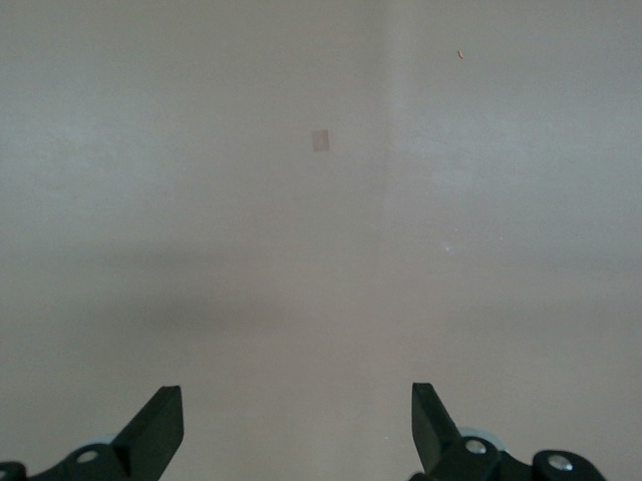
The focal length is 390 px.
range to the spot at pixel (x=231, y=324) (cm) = 59.4
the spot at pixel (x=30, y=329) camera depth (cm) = 58.7
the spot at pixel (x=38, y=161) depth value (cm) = 55.3
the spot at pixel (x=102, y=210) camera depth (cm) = 56.5
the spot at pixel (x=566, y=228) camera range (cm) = 58.1
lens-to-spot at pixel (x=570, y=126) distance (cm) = 56.0
